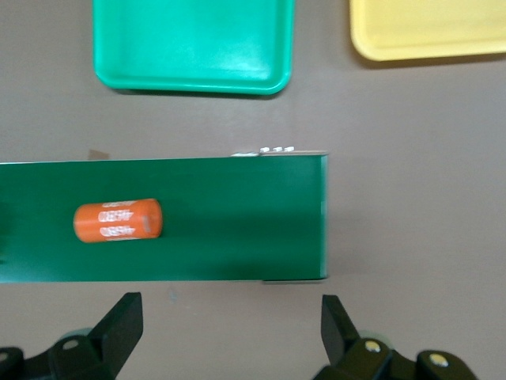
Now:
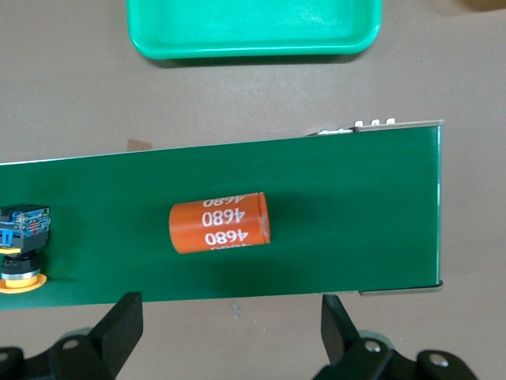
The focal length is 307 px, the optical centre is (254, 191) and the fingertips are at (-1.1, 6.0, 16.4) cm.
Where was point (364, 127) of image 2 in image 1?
[266, 153]
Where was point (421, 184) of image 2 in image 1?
[308, 200]
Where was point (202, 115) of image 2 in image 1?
[151, 134]
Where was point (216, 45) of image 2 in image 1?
[163, 80]
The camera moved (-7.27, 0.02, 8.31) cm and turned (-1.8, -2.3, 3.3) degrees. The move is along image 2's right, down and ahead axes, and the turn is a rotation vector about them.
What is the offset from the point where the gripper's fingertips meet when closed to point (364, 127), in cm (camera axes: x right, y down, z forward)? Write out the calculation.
Match in image 1: (266, 153)
Lens distortion: small
Without the rotation = (266, 153) rotated by (1.8, 2.3, -3.3) degrees = (276, 142)
Shift in x = 276 - 364 = -88 px
Pixels from centre = 276 - 254 = 22 px
Depth = (focal length * move right - pixels from centre * move ahead) / shift = (307 * (-7.27) - 22 * 8.31) / (-88) = (-2231.89 - 182.82) / (-88) = -2414.71 / (-88) = 27.4 cm
Right of the camera = (x - centre x) * depth / focal length = (364 - 254) * 27.4 / 307 = 9.8 cm
Down from the camera = (y - centre y) * depth / focal length = (127 - 191) * 27.4 / 307 = -5.7 cm
Offset = (right, down, depth) - fingertips = (9.8, -5.7, 27.4) - (-1.1, 6.0, 16.4) = (10.9, -11.7, 11.0) cm
Between the fingers? no
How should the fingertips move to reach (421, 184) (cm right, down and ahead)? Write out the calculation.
Match in image 1: (308, 200)
Lens distortion: small
Without the rotation = (308, 200) rotated by (1.8, 2.3, -3.3) degrees = (321, 187)
Shift in x = 321 - 421 = -100 px
Pixels from centre = 321 - 254 = 67 px
Depth = (focal length * move right - pixels from centre * move ahead) / shift = (307 * (-7.27) - 67 * 8.31) / (-100) = (-2231.89 - 556.77) / (-100) = -2788.66 / (-100) = 27.9 cm
Right of the camera = (x - centre x) * depth / focal length = (421 - 254) * 27.9 / 307 = 15.2 cm
Down from the camera = (y - centre y) * depth / focal length = (184 - 191) * 27.9 / 307 = -0.6 cm
Offset = (right, down, depth) - fingertips = (15.2, -0.6, 27.9) - (-1.1, 6.0, 16.4) = (16.3, -6.6, 11.5) cm
Between the fingers? no
